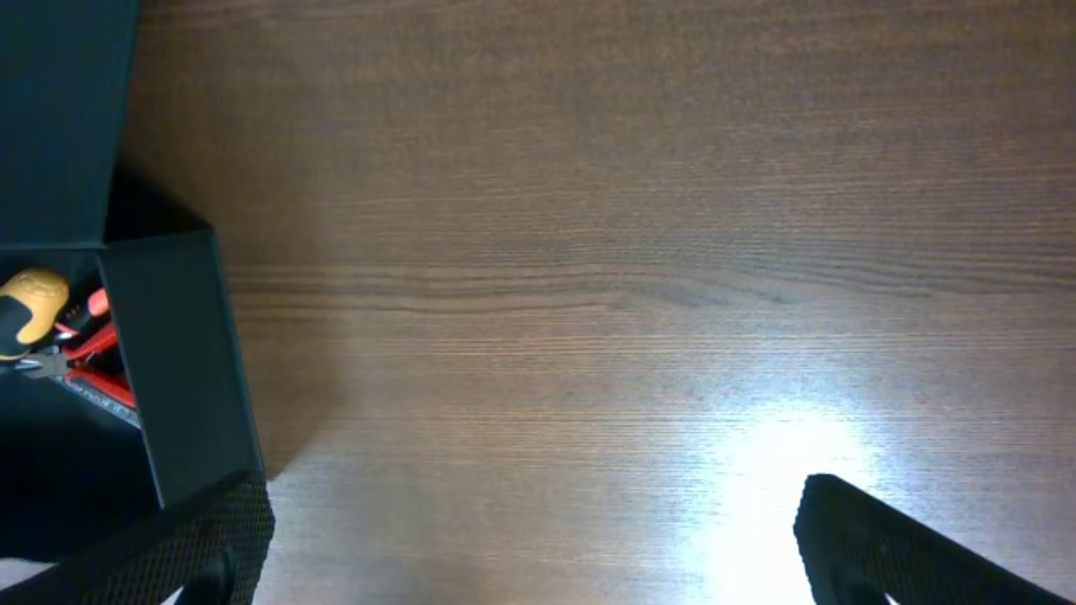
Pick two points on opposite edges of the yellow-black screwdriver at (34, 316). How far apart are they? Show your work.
Physical span ≈ 4.5 cm
Opposite edges: (34, 269), (34, 343)
Span in pixels = 343 - 269 = 74 px
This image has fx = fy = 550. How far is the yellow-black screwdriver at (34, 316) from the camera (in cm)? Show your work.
Depth = focal length · physical span / span in pixels = 550 · 4.5 / 74 = 33.4 cm
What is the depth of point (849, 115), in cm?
28.8
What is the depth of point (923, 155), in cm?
29.0
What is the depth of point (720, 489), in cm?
35.0
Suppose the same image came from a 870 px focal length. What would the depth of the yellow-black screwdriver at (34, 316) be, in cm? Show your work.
Depth = focal length · physical span / span in pixels = 870 · 4.5 / 74 = 52.9 cm
